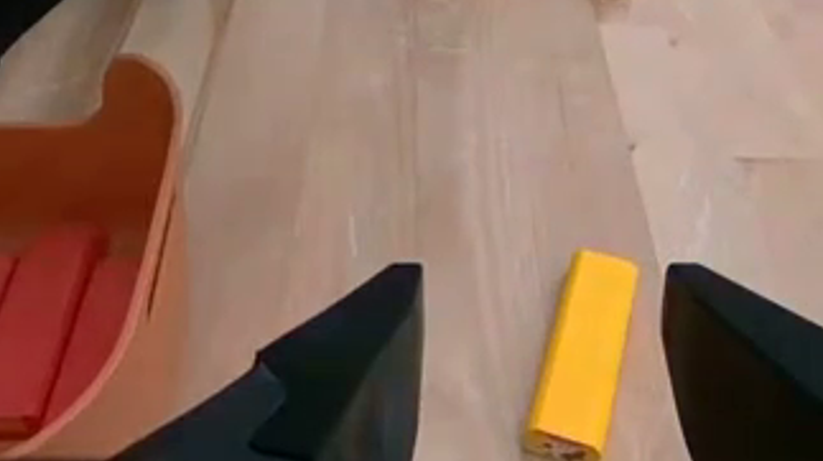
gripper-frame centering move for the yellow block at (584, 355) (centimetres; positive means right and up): (2.5, -10.3)
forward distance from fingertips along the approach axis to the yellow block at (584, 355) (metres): 0.134
